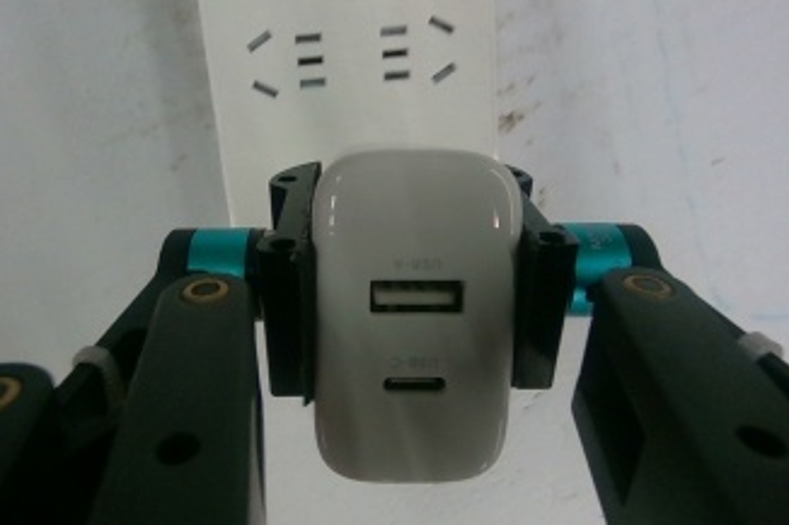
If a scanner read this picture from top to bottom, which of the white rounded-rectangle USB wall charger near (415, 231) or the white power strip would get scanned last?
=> the white rounded-rectangle USB wall charger
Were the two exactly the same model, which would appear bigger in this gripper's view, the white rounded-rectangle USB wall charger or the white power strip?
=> the white rounded-rectangle USB wall charger
